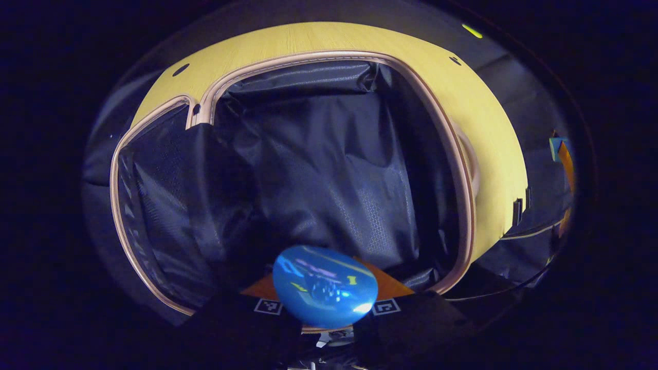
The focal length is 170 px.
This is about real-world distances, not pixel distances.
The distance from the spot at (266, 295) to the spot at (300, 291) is 3.5 cm.
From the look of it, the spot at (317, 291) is 5.3 cm from the camera.
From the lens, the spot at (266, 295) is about 6.9 cm away.
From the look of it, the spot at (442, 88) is 21.3 cm from the camera.
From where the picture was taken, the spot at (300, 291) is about 5.4 cm away.
